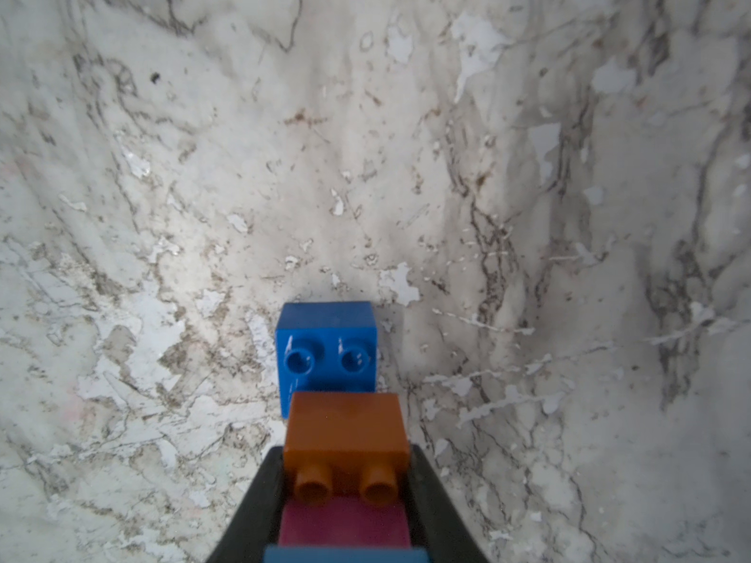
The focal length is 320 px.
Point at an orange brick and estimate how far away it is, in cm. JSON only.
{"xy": [344, 427], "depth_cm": 8.1}
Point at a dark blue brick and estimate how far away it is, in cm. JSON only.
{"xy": [328, 348], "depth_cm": 9.7}
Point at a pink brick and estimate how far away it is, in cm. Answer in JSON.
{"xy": [342, 520], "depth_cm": 7.2}
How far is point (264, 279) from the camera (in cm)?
11.1
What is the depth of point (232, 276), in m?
0.111
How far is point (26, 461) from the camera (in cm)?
13.5
